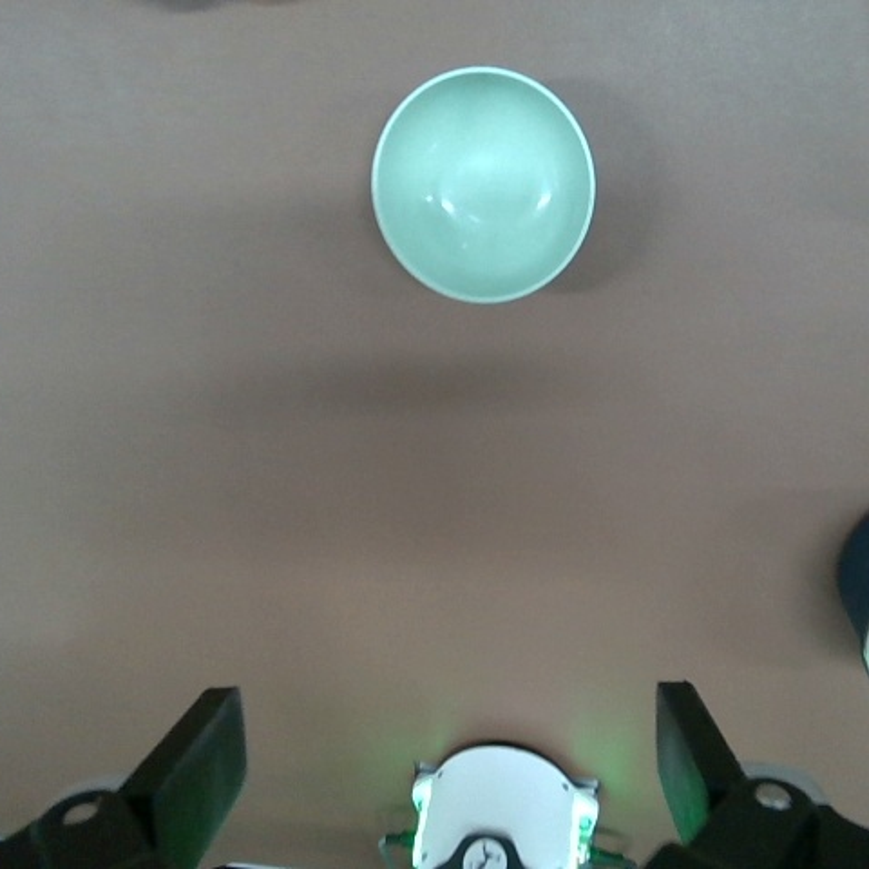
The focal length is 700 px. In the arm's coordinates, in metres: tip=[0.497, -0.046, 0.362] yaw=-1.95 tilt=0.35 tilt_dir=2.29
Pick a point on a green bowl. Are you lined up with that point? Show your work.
Green bowl: pixel (484, 171)
Where the gripper would land: (563, 305)
Gap right in the picture: about -0.054 m
Gap up in the picture: about 0.090 m
Picture right, in the arm's axes = (cos(yaw), sin(yaw)) = (cos(-1.95), sin(-1.95)) = (-0.370, -0.929)
Picture up, in the arm's axes = (-sin(yaw), cos(yaw)) = (0.929, -0.370)
Move = gap right * picture right + gap up * picture up = -0.054 * (-0.370, -0.929) + 0.090 * (0.929, -0.370) = (0.104, 0.017) m
Goal = tip + move = (0.497, -0.046) + (0.104, 0.017) = (0.601, -0.029) m
Distance to move = sqrt(0.104^2 + 0.017^2) = 0.105 m
Lined up (within 0.02 m)? 0.105 >= 0.02, so no
